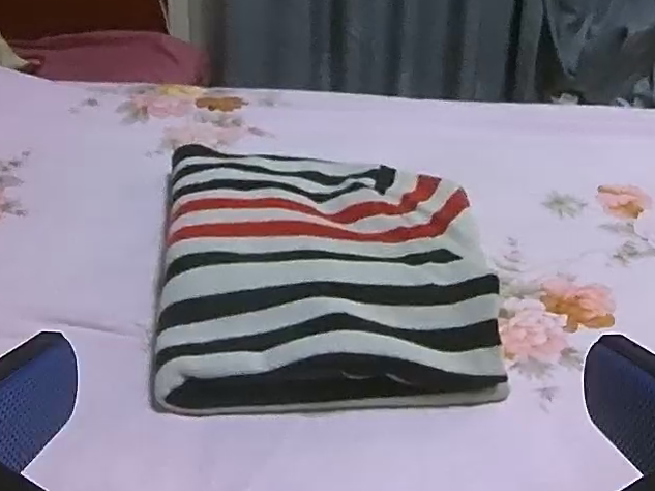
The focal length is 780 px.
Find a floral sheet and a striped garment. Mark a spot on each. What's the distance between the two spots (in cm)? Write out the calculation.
Floral sheet: pixel (2, 247), depth ~ 56.4 cm
Striped garment: pixel (322, 286), depth ~ 54.1 cm
Offset in the image plane ~ 25.1 cm
Depth offset = 56.4 - 54.1 = 2.3 cm
Distance = sqrt(offset in the image plane**2 + depth offset**2) = sqrt(25.1**2 + 2.3**2) = 25.2 cm
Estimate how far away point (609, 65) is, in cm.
182.8
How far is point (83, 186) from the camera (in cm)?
65.9
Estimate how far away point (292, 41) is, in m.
1.941
